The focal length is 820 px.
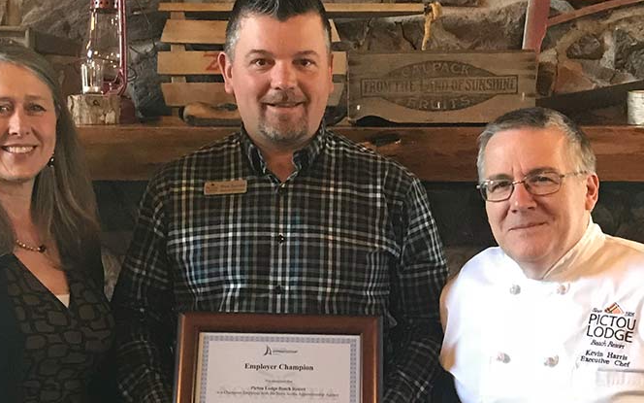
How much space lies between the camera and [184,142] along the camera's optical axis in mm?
2020

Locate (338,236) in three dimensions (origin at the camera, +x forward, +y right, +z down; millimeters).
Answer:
(1749, 36, 75)

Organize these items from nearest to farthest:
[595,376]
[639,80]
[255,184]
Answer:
[595,376], [255,184], [639,80]

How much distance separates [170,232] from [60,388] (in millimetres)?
394

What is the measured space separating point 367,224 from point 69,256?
0.64m

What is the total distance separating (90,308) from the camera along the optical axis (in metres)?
1.69

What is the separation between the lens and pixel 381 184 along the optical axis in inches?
71.2

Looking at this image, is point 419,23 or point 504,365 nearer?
point 504,365

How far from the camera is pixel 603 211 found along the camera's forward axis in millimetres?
2227

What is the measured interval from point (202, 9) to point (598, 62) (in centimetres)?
110

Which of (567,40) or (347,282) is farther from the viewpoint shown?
(567,40)

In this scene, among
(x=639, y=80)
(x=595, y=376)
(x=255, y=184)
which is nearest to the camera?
(x=595, y=376)

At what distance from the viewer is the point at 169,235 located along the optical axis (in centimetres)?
179

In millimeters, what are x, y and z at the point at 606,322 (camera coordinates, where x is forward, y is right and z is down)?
(1533, 536, 228)

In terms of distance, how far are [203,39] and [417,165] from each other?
0.66 metres

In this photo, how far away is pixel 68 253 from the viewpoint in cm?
175

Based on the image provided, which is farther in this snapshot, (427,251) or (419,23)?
(419,23)

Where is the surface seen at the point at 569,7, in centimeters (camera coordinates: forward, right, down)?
(226, 69, -54)

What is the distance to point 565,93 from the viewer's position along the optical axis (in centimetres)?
222

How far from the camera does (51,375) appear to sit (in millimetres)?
1596

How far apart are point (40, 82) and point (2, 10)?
2.55 feet

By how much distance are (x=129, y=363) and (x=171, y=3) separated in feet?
3.28

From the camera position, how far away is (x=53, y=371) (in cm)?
160
